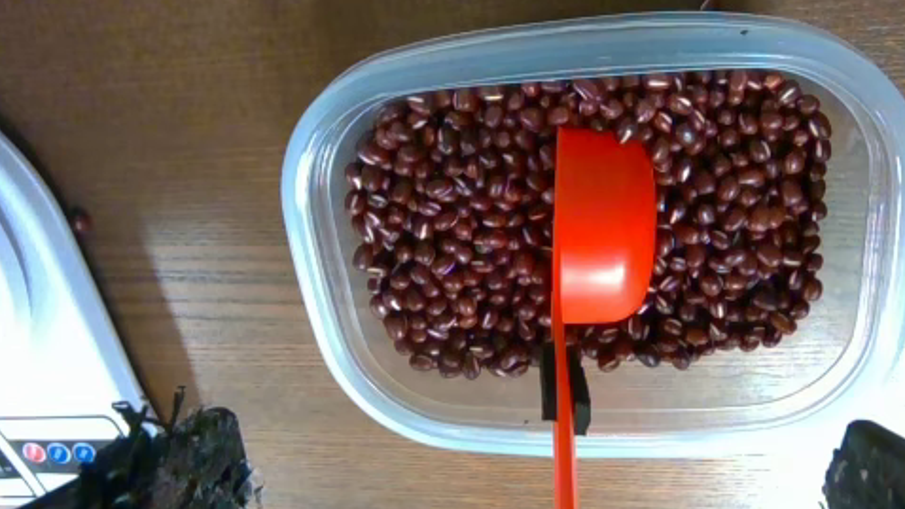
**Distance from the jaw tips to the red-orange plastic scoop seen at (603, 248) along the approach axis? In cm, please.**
approx. 7.7 centimetres

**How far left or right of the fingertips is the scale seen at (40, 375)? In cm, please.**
22.3 centimetres left

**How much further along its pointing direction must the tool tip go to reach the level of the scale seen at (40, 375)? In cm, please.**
approx. 14.1 centimetres

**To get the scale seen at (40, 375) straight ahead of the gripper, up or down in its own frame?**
down

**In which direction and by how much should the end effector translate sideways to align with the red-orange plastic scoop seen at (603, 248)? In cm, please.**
1.5 centimetres right

